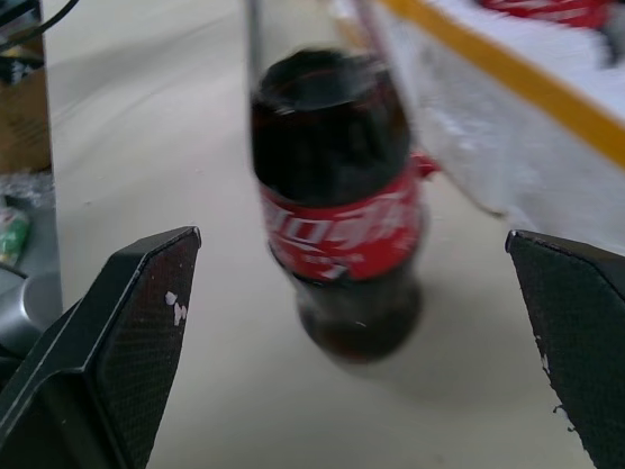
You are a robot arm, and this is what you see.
How far would I have to move to get from the spot at pixel column 400, row 190 to the spot at pixel column 387, row 339 in a straight line (cm)? Round it.

around 9 centimetres

Need to know if the spot at pixel column 400, row 190 is further from the camera than the spot at pixel column 387, row 339. Yes or no?

no

What's the depth to the spot at pixel column 62, row 116 (cm)? Round it.

around 36 centimetres

